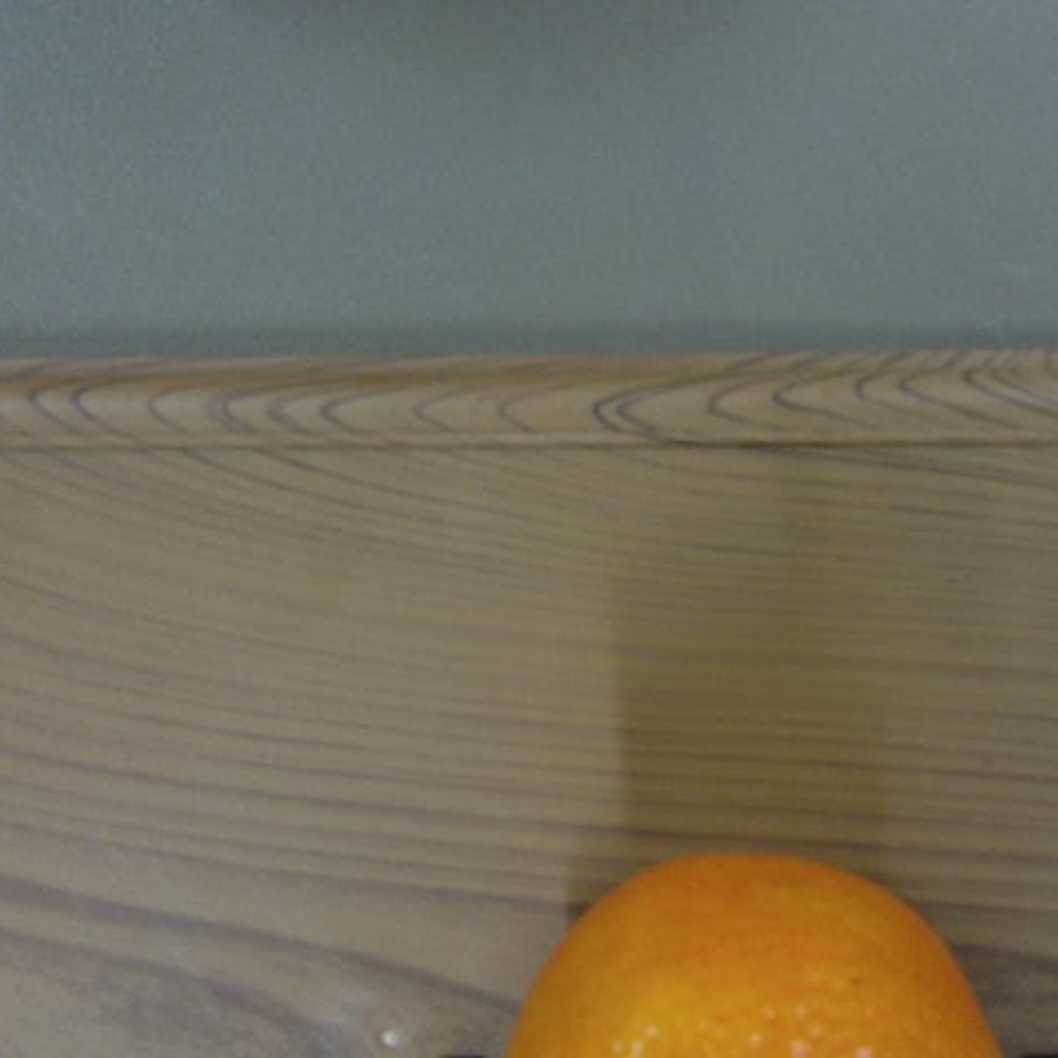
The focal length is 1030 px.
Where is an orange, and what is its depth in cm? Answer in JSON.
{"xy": [754, 962], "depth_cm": 12.5}
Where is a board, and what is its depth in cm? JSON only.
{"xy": [633, 620], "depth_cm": 15.9}
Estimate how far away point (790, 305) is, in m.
0.168
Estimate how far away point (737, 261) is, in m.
0.167
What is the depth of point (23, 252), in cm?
16.9
